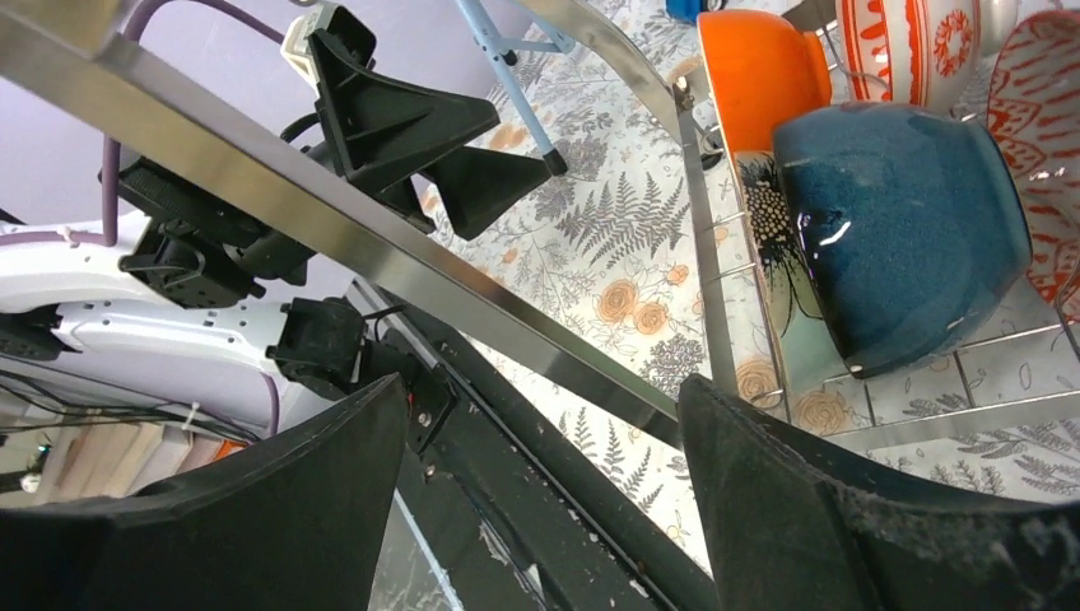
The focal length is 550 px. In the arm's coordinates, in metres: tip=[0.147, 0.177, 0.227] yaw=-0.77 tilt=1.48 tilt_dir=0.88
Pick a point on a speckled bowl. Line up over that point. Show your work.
Speckled bowl: at (909, 225)
Where the gripper would land: (837, 515)
Offset right in the image ≈ 0.088 m
Offset up in the image ≈ 0.062 m
Image right, in the arm's axes = (cos(yaw), sin(yaw)) = (cos(-0.77), sin(-0.77)) = (0.718, -0.696)
Image up, in the arm's axes = (-sin(yaw), cos(yaw)) = (0.696, 0.718)
Move = offset right * image right + offset up * image up = 0.088 * (0.718, -0.696) + 0.062 * (0.696, 0.718) = (0.106, -0.017) m
Goal = tip + move = (0.147, 0.177) + (0.106, -0.017) = (0.253, 0.160) m
Length of the move = sqrt(0.106^2 + (-0.017)^2) = 0.107 m
Lined up before moving (within 0.02 m)? 0.107 >= 0.02, so no
